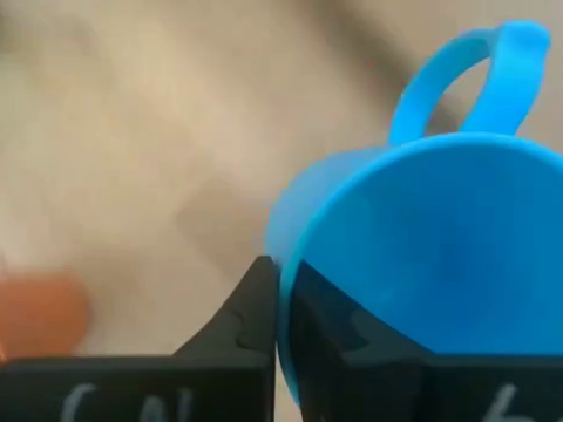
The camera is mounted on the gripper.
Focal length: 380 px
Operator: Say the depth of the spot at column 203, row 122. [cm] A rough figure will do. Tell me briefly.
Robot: 24 centimetres or so.
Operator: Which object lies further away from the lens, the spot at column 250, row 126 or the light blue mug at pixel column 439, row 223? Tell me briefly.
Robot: Farther: the spot at column 250, row 126
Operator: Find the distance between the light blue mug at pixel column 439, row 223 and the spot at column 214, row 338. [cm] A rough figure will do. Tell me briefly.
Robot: Somewhere around 10 centimetres.
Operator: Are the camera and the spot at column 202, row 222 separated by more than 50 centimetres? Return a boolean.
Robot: False
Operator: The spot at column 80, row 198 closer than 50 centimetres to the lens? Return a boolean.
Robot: True
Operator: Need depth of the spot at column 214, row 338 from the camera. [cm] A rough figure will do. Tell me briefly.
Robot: Somewhere near 6 centimetres.
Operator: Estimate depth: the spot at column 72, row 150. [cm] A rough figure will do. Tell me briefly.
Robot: 23 centimetres from the camera.
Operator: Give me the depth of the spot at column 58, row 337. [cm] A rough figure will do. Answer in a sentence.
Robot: The depth is 19 centimetres.
